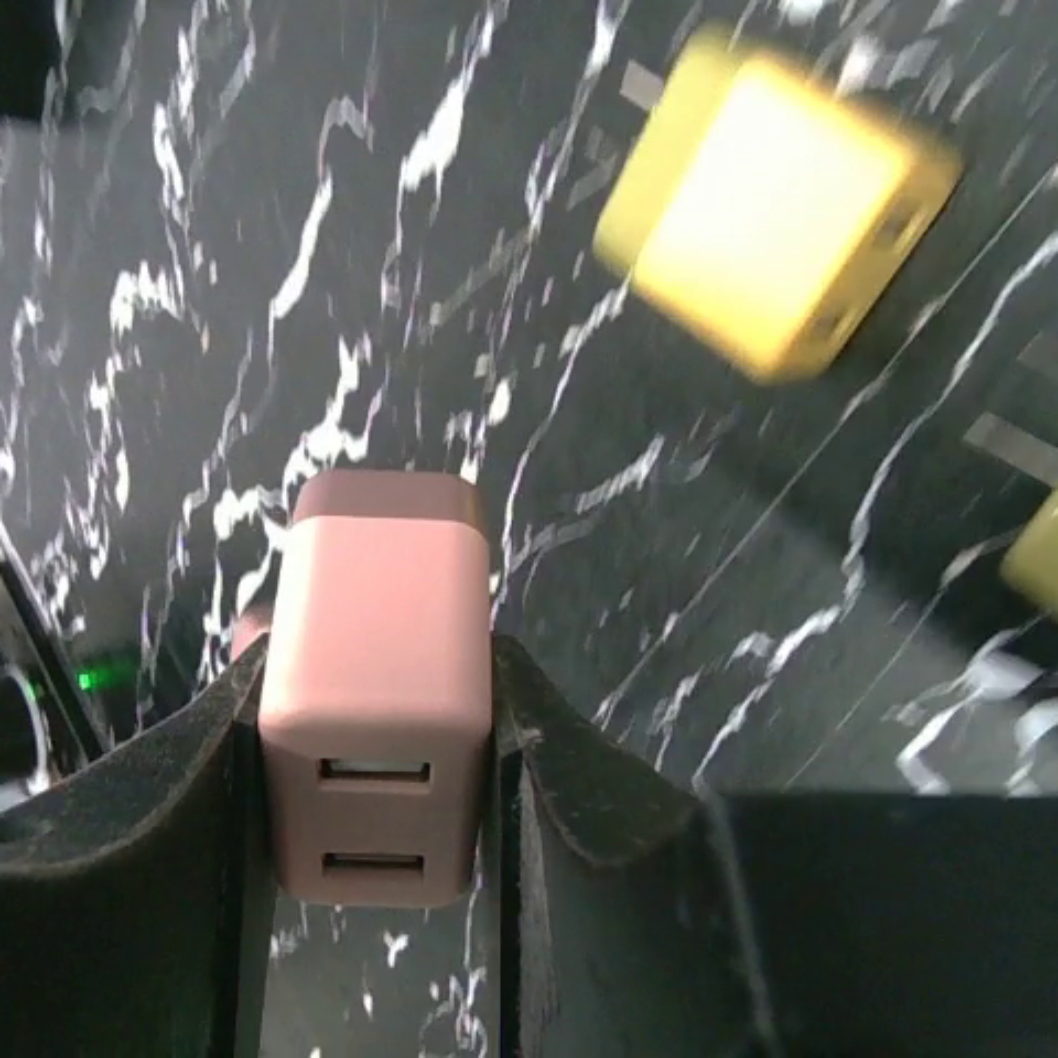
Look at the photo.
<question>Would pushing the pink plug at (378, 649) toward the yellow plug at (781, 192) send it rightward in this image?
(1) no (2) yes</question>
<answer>2</answer>
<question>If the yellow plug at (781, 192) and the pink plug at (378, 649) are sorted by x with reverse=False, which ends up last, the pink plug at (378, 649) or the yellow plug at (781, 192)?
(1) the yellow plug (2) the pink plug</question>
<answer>1</answer>
